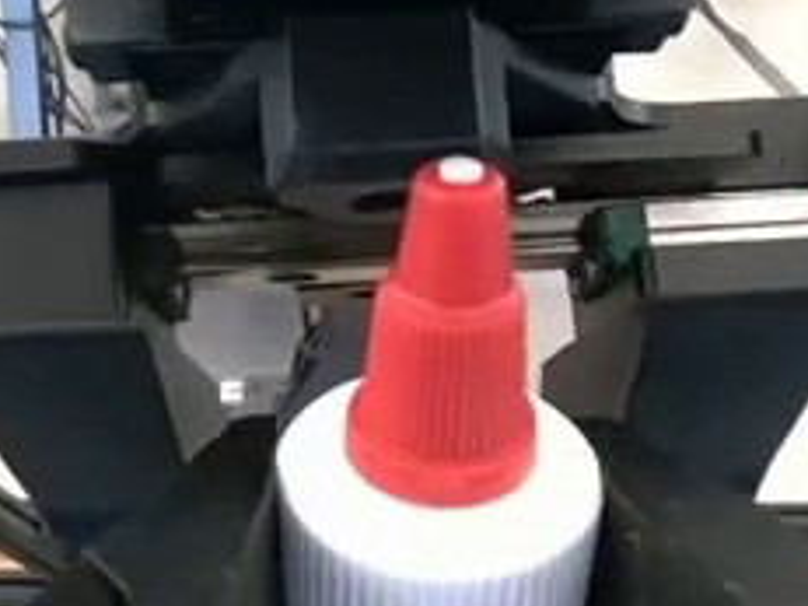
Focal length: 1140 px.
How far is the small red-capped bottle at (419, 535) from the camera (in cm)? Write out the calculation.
Real size: about 2.3 cm
Endpoints: (285, 535), (592, 535)
Size in the image = 592 - 285 = 307 px
Depth = focal length * real size / size in the image = 1140 * 2.3 / 307 = 8.5 cm
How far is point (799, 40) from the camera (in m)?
3.702
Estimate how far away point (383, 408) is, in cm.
8.6
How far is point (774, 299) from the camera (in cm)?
10.8
